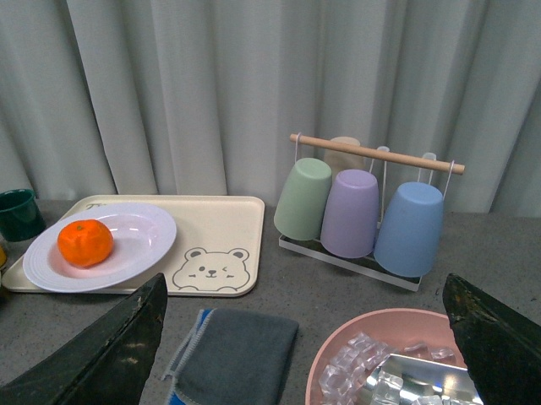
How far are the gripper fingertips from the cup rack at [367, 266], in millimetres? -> 436 mm.
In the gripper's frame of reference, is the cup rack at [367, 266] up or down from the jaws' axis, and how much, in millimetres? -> Down: 263 mm.
